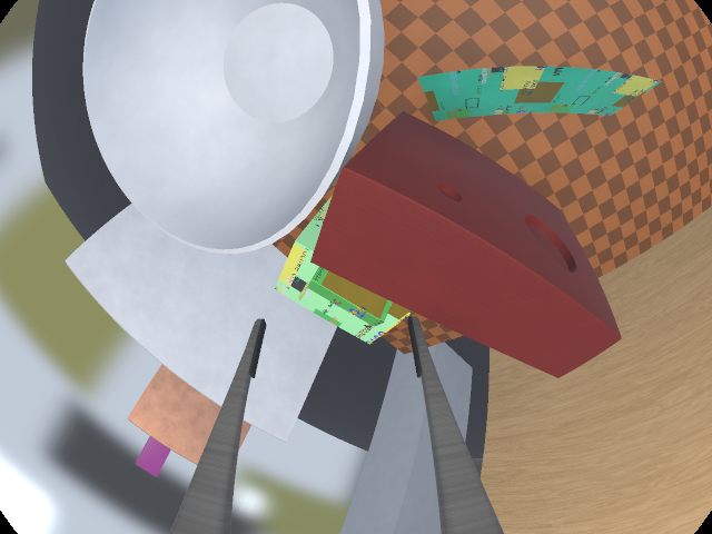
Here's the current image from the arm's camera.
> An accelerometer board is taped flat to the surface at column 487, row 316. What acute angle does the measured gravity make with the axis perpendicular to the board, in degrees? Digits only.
0
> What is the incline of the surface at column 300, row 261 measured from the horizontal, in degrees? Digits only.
0
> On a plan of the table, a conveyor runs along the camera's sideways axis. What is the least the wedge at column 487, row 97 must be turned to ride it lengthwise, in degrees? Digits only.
18
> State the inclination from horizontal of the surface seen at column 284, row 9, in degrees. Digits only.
1
